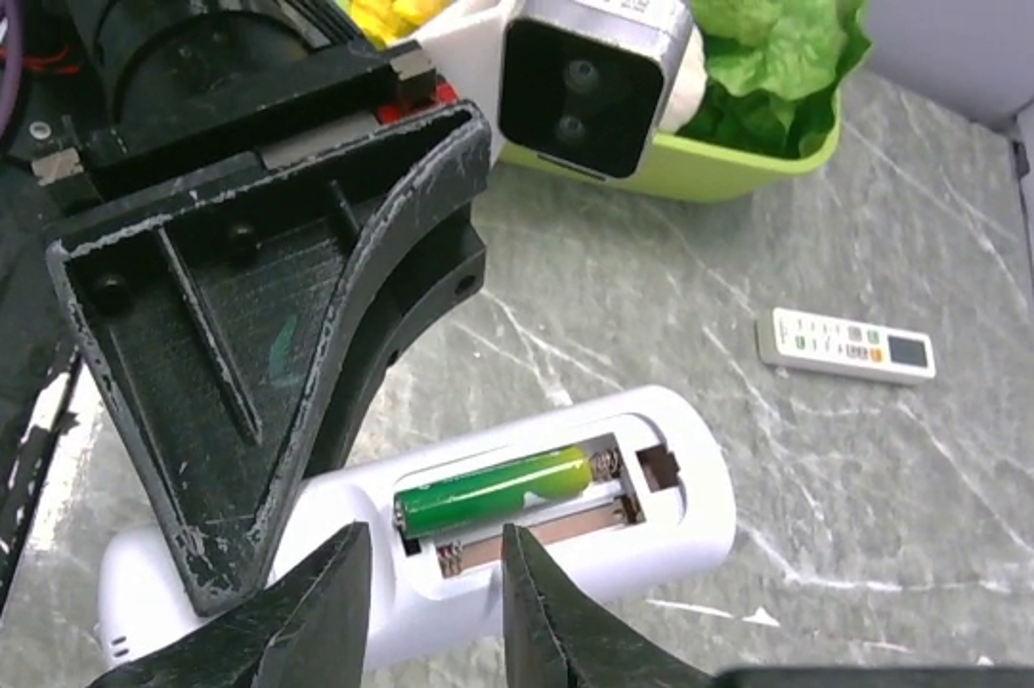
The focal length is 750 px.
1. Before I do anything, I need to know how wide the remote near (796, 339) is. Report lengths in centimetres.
3.9
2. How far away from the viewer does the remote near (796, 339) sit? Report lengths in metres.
0.521
